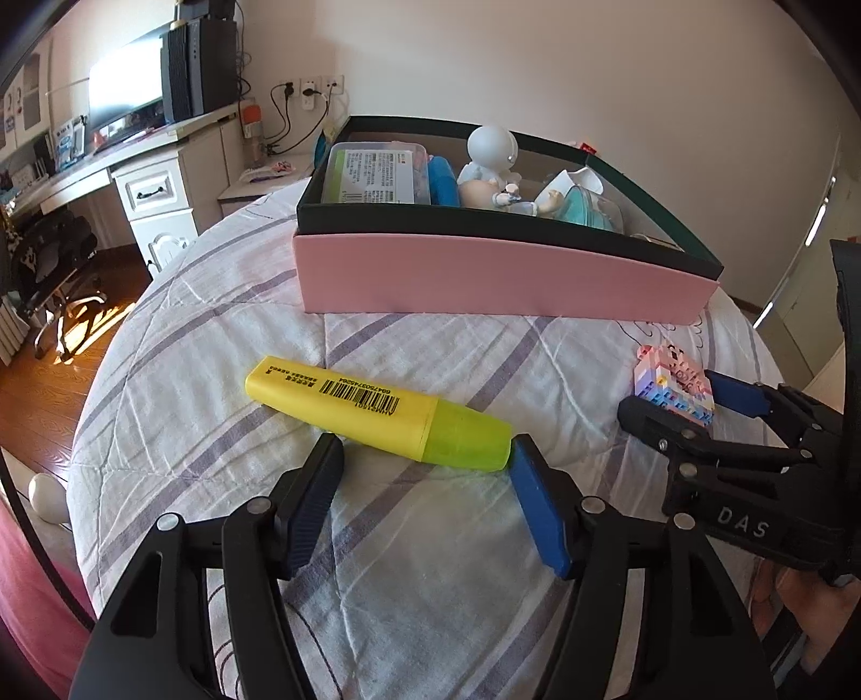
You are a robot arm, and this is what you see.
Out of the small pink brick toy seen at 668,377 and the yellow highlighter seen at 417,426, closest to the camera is the yellow highlighter.
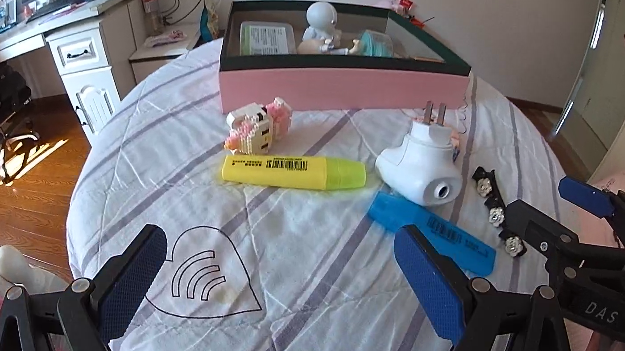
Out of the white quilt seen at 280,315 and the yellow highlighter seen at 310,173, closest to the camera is the white quilt.
